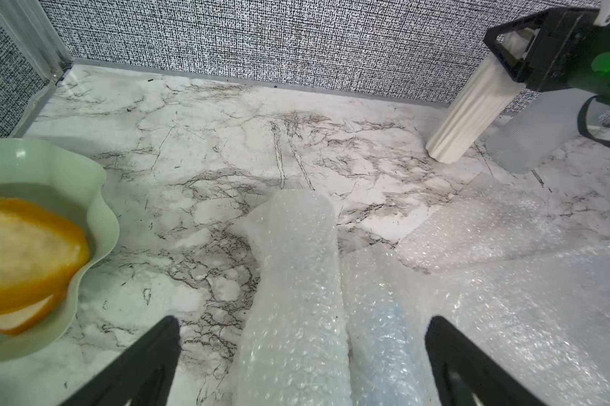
[request] For the vase at [472, 111], give the up-or-down offset from the gripper's boresight in the wrist image. No need to be exact.
[reply] 16 millimetres up
[request] Sideways, where's the vase at [472, 111] compared to the fingertips? No need to be exact.
[reply] 238 millimetres to the right
[request] how far is the vase at [472, 111] in front of gripper along the direction its pointing
No need to be exact.
[reply] 290 millimetres
